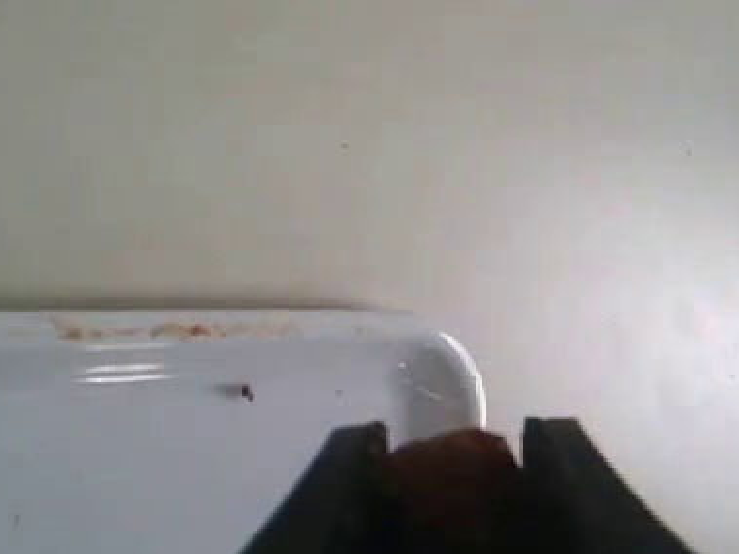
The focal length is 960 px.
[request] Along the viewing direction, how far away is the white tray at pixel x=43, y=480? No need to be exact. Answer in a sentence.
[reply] In camera coordinates, the white tray has a depth of 19 centimeters.
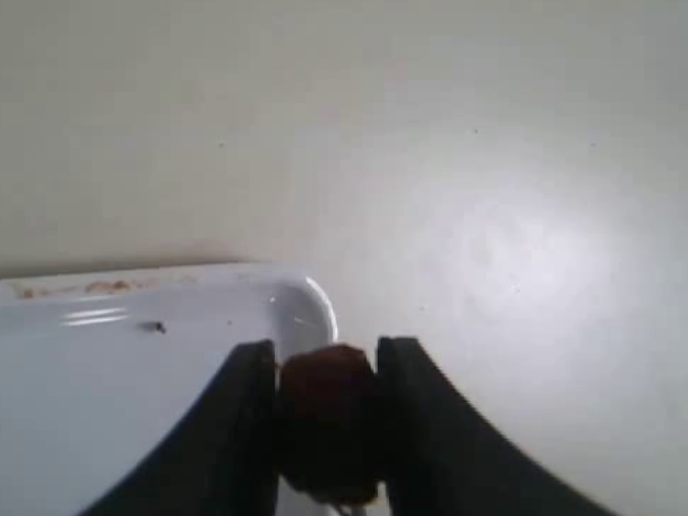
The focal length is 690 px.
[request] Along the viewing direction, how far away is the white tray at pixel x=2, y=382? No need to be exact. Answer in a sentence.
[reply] In camera coordinates, the white tray has a depth of 19 centimeters.
